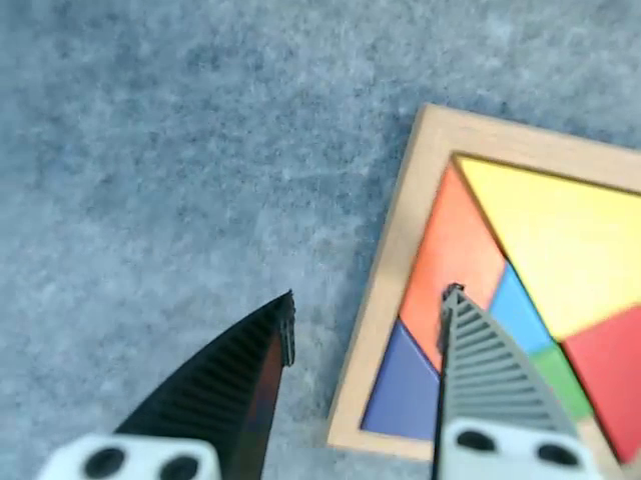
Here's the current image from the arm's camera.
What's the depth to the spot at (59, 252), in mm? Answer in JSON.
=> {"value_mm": 138}
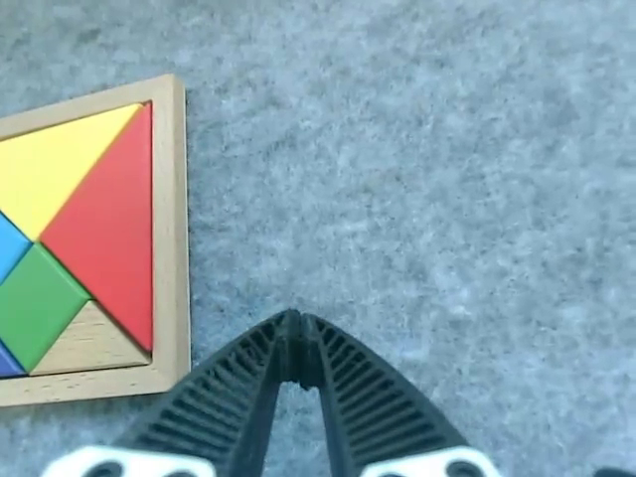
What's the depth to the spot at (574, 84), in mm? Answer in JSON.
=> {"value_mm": 146}
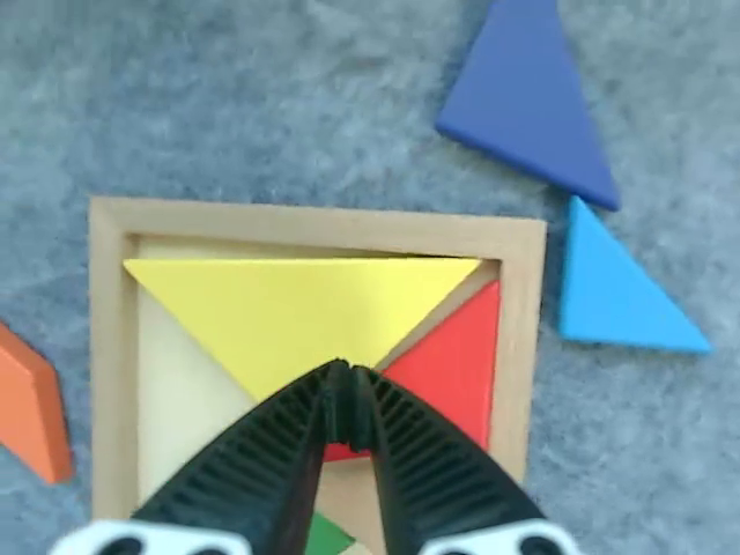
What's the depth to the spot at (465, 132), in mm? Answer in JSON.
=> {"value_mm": 124}
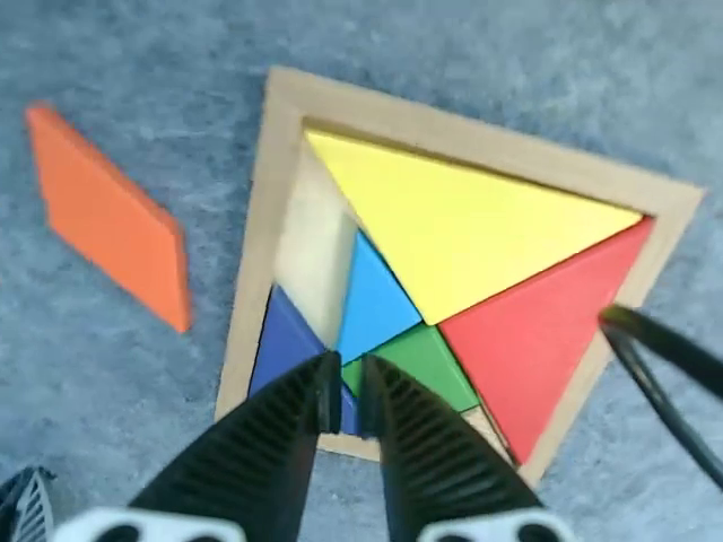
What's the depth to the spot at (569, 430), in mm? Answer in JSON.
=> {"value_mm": 187}
